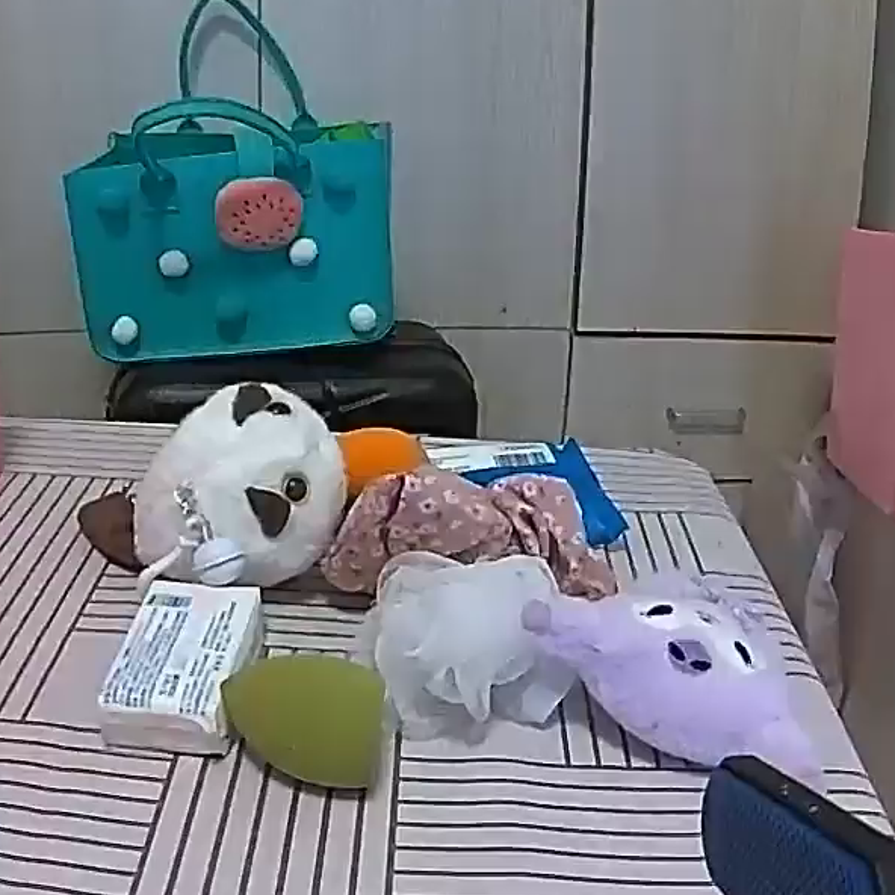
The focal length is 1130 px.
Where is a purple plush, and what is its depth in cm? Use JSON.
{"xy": [681, 670], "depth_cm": 34.7}
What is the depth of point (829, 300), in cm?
127.2
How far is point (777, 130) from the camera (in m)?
1.179
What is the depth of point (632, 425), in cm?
133.8
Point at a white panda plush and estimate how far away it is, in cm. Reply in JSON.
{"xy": [242, 489], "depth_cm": 41.7}
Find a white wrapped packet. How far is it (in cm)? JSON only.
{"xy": [182, 662], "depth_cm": 37.0}
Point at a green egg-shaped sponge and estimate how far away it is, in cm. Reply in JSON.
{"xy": [310, 715], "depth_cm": 33.8}
